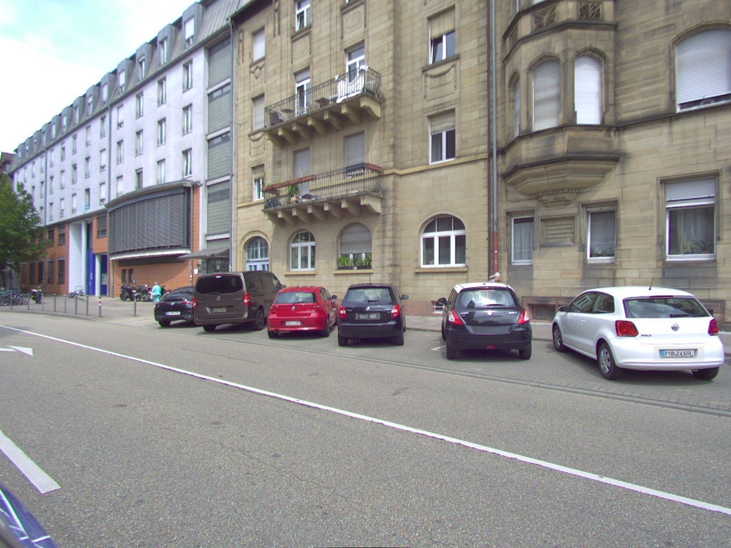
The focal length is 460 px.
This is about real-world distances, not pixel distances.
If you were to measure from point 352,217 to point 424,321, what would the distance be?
18.2 ft

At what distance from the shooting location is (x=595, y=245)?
530 inches

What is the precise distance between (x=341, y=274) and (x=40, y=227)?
155 feet

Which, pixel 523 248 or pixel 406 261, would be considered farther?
pixel 406 261

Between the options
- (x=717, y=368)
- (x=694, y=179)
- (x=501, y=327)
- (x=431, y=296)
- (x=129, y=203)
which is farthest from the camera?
(x=129, y=203)

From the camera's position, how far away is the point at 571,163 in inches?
492

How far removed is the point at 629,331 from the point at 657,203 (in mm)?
6733

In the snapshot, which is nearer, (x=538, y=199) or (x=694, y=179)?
(x=694, y=179)

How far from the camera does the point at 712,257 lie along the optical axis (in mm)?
11413

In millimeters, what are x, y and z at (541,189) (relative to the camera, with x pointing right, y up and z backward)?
(5202, 2424, -13508)

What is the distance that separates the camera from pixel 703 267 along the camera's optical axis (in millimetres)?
11291

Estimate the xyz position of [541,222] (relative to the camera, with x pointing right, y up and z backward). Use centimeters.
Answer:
(541, 155, -1403)

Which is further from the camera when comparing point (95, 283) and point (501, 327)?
point (95, 283)

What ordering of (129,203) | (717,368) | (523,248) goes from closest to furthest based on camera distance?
(717,368), (523,248), (129,203)

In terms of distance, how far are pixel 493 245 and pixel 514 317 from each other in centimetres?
655

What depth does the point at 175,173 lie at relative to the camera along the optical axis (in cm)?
2989

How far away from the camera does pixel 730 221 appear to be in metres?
11.0

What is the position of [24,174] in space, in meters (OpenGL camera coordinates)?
(-41.88, 11.84, -55.91)

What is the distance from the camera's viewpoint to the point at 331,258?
19.5m

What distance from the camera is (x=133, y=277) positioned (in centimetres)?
3391

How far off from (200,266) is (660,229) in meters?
23.5

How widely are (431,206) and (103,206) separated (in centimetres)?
3284

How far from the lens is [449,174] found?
1606 centimetres
